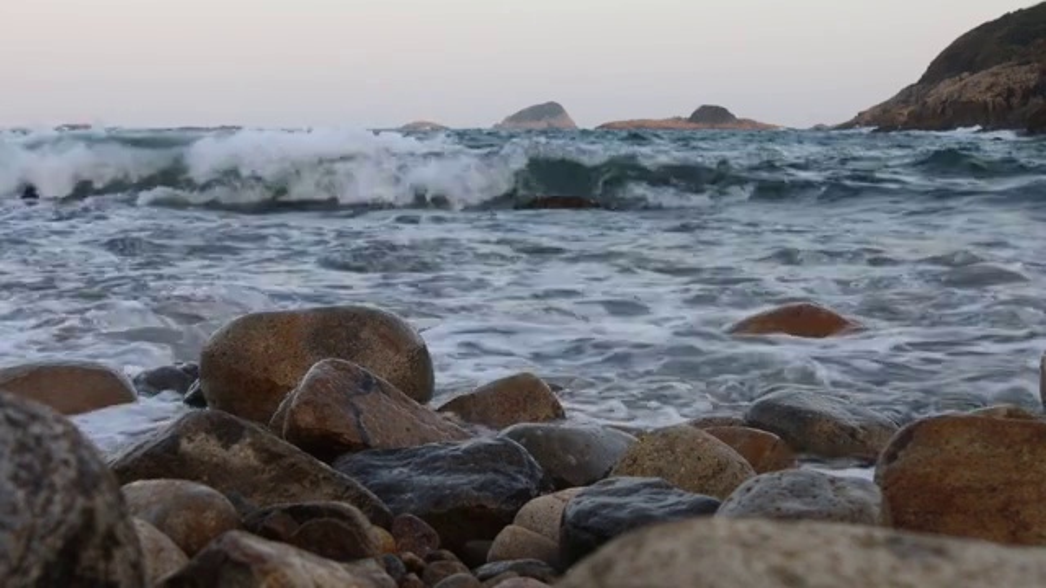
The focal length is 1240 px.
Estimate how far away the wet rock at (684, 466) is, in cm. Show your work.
Opposite edges: (630, 446), (755, 474)
Physical span ≈ 34.4 cm
Span in the image = sqrt((755 - 630)^2 + (474 - 446)^2) = 128 px
Distance from the camera = focal length * physical span / span in the image = 1240 * 34.4 / 128 = 333.2 cm
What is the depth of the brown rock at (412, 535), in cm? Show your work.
Opposite edges: (392, 535), (439, 535)
Physical span ≈ 10.7 cm
Span in the image = 439 - 392 = 47 px
Distance from the camera = focal length * physical span / span in the image = 1240 * 10.7 / 47 = 282.3 cm
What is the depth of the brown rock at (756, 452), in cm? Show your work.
Opposite edges: (704, 428), (795, 464)
Physical span ≈ 31.3 cm
Span in the image = sqrt((795 - 704)^2 + (464 - 428)^2) = 98 px
Distance from the camera = focal length * physical span / span in the image = 1240 * 31.3 / 98 = 396.0 cm
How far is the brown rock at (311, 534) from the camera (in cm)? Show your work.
Opposite edges: (248, 515), (376, 556)
Physical span ≈ 25.6 cm
Span in the image = sqrt((376 - 248)^2 + (556 - 515)^2) = 134 px
Distance from the camera = focal length * physical span / span in the image = 1240 * 25.6 / 134 = 236.9 cm
